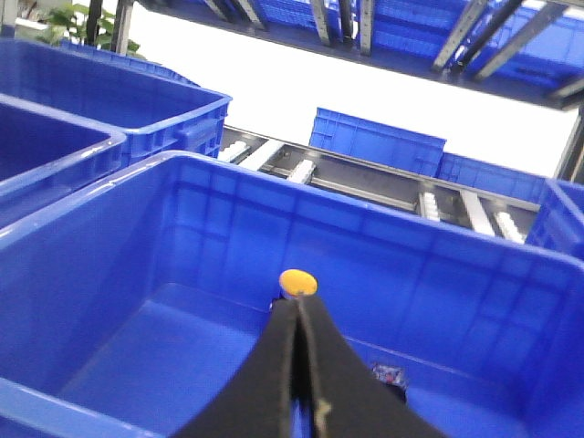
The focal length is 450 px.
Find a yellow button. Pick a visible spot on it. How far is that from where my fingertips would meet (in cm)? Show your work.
Where the fingertips would meet: at (300, 331), depth ≈ 11.7 cm
Yellow button: at (297, 282), depth ≈ 43.6 cm
Ahead = object depth − fingertip depth = 43.6 − 11.7 = 31.9 cm
Right of the fingertips ≈ 0.5 cm
Down from the fingertips ≈ 4.0 cm
Total distance = √(ahead² + right² + down²) = √(31.9² + 0.5² + 4.0²) = 32.2 cm
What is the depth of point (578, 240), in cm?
53.5
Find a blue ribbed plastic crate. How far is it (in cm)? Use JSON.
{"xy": [67, 159], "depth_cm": 39.1}
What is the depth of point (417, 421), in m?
0.064
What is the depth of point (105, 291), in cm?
39.2
